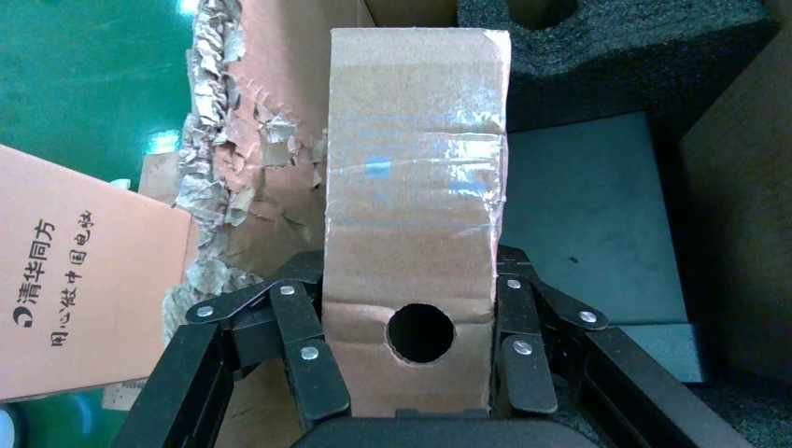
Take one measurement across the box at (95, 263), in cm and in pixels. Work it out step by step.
Physical size ≈ 42.8 cm
Edges: (95, 179), (95, 385)
Apparent size = 385 - 179 = 206 px
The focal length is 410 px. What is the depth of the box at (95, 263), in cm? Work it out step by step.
Distance = focal length * physical size / apparent size = 410 * 42.8 / 206 = 85.2 cm
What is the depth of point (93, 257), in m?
0.85
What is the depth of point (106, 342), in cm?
84.8
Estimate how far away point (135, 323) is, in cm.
92.9
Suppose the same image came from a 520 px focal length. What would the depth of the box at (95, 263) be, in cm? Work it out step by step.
Distance = focal length * physical size / apparent size = 520 * 42.8 / 206 = 108.0 cm
